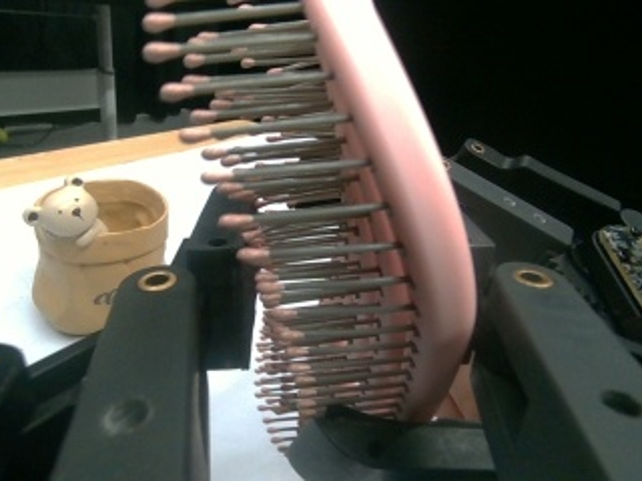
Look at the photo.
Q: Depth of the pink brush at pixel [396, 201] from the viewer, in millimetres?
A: 64 millimetres.
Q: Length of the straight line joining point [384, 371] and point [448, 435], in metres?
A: 0.018 metres.
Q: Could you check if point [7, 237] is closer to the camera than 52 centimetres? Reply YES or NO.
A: YES.
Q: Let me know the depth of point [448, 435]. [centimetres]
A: 8.2 centimetres.
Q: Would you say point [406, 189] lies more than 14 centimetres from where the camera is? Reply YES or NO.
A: NO.
